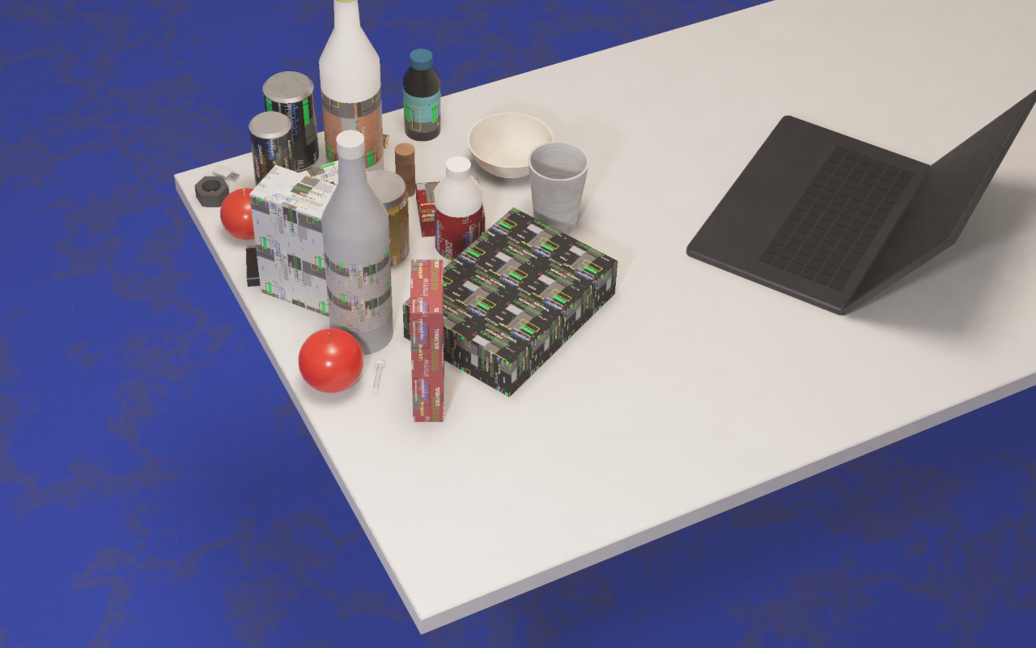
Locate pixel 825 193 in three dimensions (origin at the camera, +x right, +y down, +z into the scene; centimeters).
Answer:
(40.7, -17.2, 221.3)

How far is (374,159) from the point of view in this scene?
2185 millimetres

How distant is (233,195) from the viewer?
2.112m

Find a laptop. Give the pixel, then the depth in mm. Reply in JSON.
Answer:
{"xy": [847, 211], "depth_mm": 2191}

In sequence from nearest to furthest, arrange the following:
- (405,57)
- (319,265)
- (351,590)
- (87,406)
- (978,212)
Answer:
1. (319,265)
2. (978,212)
3. (351,590)
4. (87,406)
5. (405,57)

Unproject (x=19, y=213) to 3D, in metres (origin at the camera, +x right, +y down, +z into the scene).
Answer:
(-0.973, -0.215, 3.270)

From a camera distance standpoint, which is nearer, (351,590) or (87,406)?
(351,590)

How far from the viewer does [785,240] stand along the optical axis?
214.8 centimetres

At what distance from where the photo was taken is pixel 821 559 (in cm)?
273.1

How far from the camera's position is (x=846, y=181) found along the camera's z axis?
2232 mm

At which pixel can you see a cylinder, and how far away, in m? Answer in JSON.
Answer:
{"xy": [405, 166], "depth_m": 2.169}

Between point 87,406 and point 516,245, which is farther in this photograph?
point 87,406

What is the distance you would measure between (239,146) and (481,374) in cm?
160.7

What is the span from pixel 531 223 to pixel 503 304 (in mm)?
149

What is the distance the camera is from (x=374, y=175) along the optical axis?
2.064 metres

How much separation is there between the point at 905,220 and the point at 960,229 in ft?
0.731

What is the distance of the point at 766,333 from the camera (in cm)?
204.8

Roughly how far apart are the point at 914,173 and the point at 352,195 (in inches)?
32.22

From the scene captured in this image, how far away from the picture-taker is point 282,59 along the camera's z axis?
3637mm
